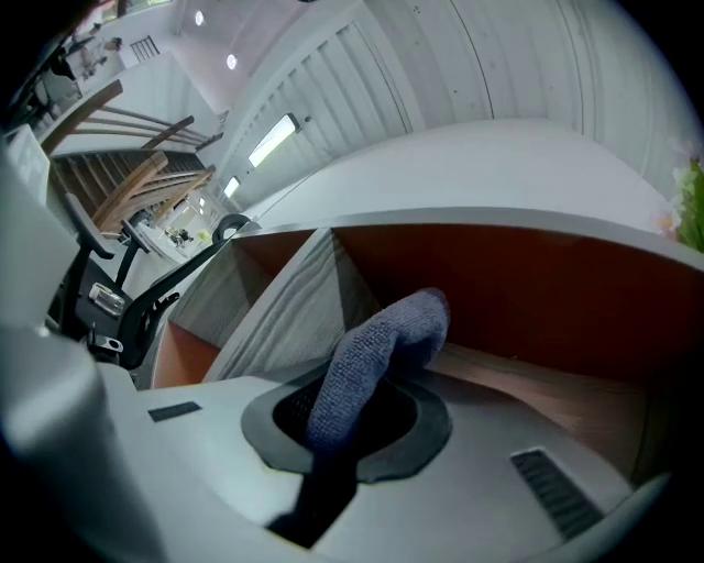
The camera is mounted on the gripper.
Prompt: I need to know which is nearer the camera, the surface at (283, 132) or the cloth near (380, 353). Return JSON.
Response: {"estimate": "cloth near (380, 353)"}

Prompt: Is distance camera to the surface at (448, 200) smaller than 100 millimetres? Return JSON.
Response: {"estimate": false}

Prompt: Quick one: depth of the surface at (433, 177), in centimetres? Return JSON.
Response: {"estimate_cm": 35.8}

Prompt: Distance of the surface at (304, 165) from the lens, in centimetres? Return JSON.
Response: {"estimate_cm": 186.1}

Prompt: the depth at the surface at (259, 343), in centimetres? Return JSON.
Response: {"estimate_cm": 6.7}

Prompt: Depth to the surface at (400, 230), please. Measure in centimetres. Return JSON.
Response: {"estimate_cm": 6.6}

